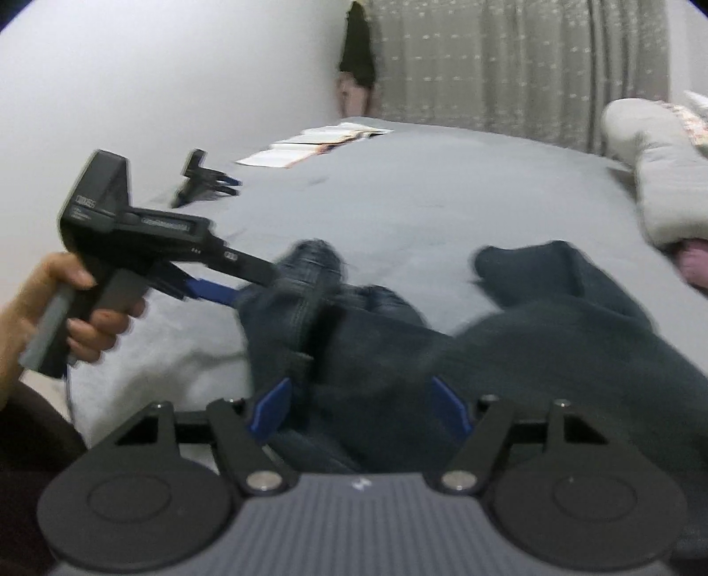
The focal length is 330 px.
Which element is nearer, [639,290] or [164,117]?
[639,290]

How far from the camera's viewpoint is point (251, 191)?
87.3 cm

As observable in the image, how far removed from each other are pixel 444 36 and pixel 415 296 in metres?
2.544

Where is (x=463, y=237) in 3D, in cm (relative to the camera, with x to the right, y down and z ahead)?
(17.6, -11.6, 53.9)

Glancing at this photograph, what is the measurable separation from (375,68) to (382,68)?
154mm

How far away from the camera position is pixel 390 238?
1.811 feet

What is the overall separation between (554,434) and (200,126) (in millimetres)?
2089

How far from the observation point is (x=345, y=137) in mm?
1269

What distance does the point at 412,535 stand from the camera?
0.139 feet

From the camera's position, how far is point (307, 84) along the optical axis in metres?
2.050

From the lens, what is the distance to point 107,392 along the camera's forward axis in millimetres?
318

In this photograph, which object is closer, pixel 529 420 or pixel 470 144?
pixel 529 420

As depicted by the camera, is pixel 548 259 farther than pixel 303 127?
No

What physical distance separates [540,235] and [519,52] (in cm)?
214.5

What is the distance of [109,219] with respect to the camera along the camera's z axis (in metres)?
0.193

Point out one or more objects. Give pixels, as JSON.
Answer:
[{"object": "jeans", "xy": [508, 354]}]

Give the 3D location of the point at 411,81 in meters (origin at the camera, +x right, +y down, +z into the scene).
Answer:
(0.413, -1.826, 2.214)

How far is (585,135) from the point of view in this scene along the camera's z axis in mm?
1731
